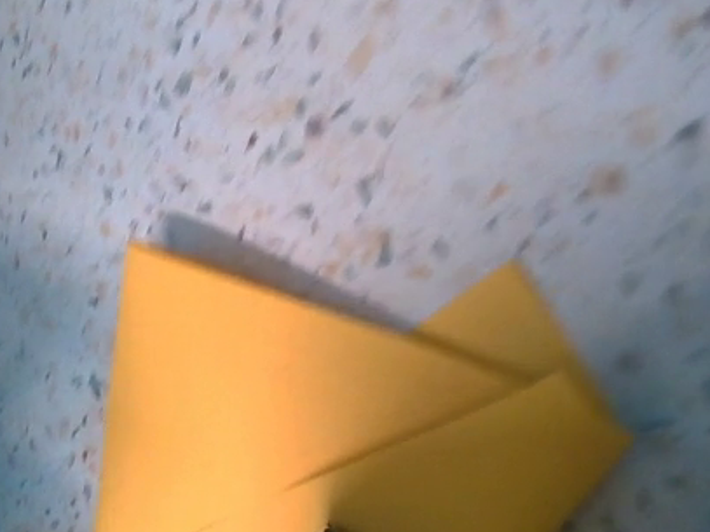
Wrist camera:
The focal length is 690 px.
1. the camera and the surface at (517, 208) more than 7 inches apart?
No
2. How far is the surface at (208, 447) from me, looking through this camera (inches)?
About 4.2 inches.
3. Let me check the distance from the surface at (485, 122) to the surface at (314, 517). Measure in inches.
The distance is about 2.3 inches.
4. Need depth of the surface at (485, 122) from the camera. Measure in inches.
Somewhere near 3.3 inches.
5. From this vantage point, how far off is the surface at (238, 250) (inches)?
Around 4.2 inches.
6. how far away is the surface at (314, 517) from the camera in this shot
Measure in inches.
About 3.7 inches.
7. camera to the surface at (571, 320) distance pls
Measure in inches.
Somewhere near 3.0 inches.
